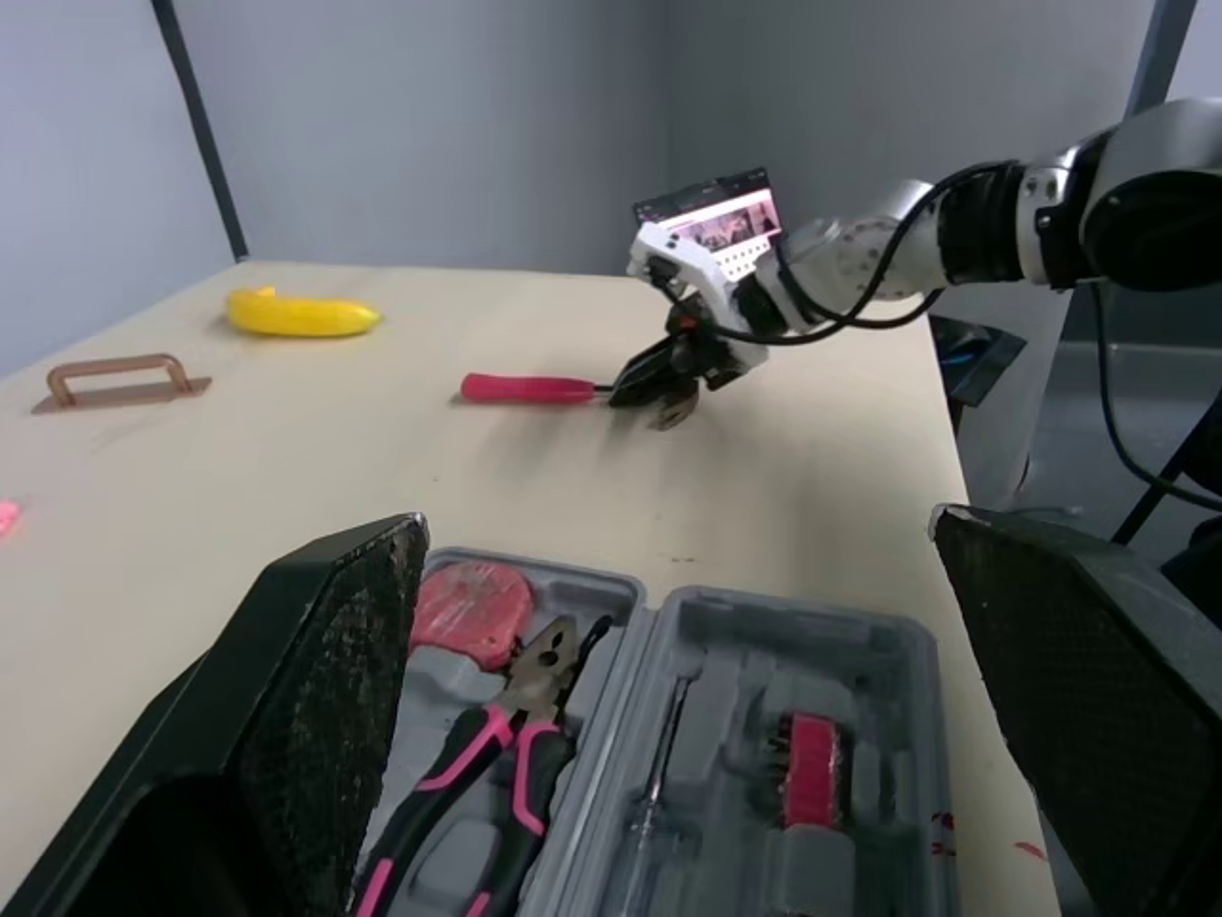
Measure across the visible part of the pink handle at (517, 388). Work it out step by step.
Actual size ≈ 10.1 cm
Endpoints: (461, 387), (594, 391)
Size in the image = √((594 − 461)² + (391 − 387)²) = 133 px
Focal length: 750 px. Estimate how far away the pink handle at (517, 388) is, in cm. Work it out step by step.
Depth = focal length × actual size / size in the image = 750 × 10.1 / 133 = 57.0 cm
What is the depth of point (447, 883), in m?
0.237
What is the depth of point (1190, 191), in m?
0.292
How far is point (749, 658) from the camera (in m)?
0.317
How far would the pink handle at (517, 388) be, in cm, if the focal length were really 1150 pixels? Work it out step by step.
Depth = focal length × actual size / size in the image = 1150 × 10.1 / 133 = 87.3 cm
